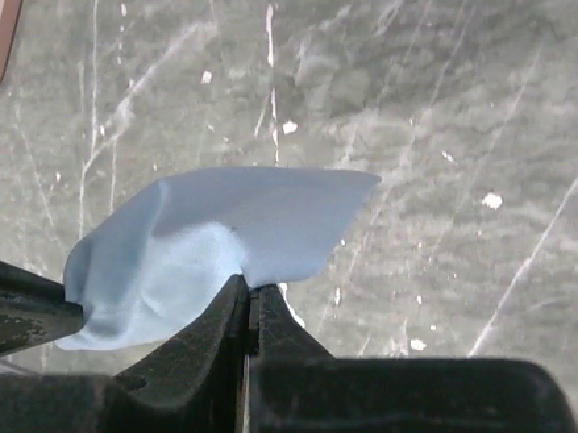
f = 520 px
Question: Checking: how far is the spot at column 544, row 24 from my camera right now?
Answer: About 218 millimetres from the camera.

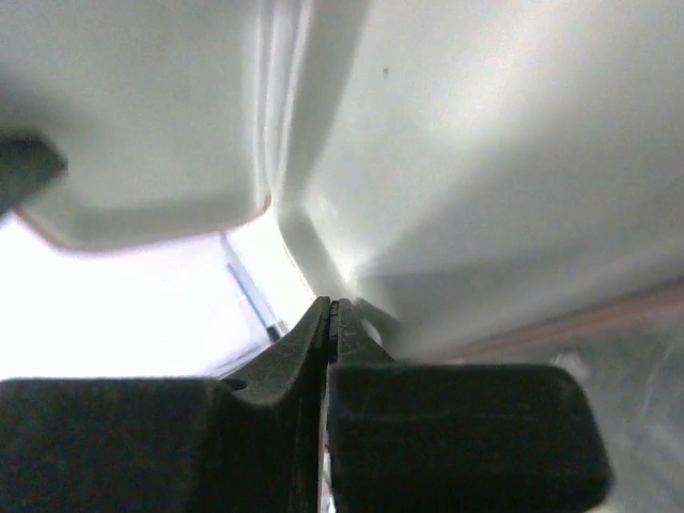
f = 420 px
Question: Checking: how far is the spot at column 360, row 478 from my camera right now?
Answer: About 29 millimetres from the camera.

